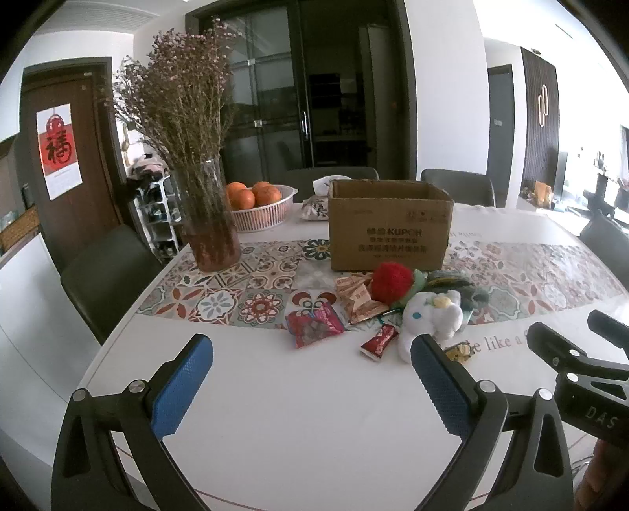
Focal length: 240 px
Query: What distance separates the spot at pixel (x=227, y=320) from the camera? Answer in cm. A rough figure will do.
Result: 40
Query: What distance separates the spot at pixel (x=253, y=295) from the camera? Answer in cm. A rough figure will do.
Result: 45
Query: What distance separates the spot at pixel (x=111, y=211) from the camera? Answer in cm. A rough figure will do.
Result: 139
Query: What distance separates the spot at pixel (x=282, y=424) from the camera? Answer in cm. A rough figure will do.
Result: 24
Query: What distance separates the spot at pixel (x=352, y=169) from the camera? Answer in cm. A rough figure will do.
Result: 83
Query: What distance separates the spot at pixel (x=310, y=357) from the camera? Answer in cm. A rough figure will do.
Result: 33
